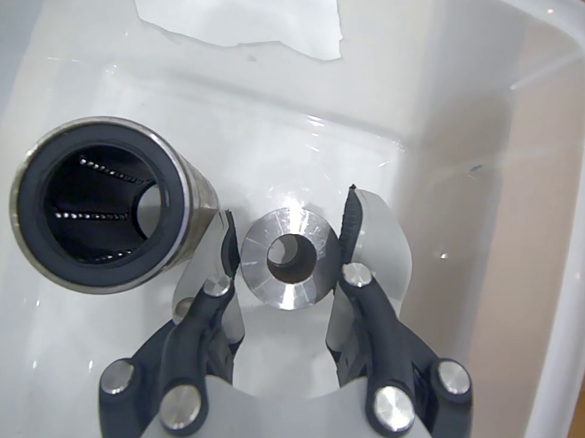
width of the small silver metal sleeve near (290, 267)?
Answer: 36 mm
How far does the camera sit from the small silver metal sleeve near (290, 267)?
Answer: 109 mm
